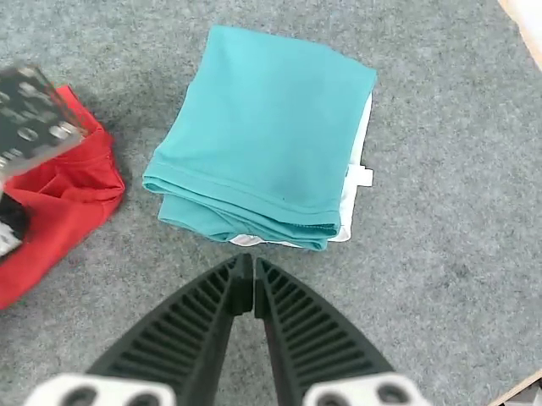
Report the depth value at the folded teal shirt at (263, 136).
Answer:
293 mm
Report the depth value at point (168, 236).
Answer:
300 mm
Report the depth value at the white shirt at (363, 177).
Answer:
308 mm
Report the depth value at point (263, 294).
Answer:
117 mm
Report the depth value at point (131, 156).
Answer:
309 mm
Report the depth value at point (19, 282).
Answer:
255 mm
